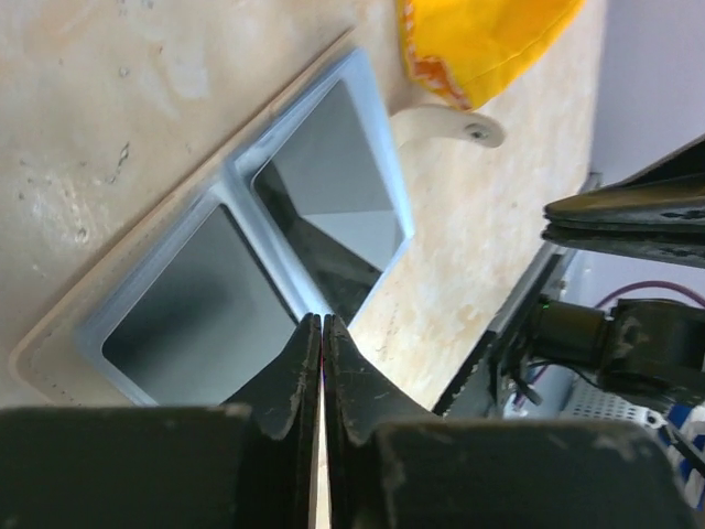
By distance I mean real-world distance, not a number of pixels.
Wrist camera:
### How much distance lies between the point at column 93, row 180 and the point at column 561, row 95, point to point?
About 445 millimetres apart.

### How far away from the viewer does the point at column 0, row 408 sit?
The camera is 103 millimetres from the point at column 0, row 408.

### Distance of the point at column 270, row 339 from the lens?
Roughly 162 millimetres.

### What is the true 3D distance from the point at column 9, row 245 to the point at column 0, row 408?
I get 38 millimetres.

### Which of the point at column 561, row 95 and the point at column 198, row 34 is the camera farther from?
Looks like the point at column 561, row 95.

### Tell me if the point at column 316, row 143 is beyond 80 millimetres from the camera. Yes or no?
Yes

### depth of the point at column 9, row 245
Looks like 98 millimetres.

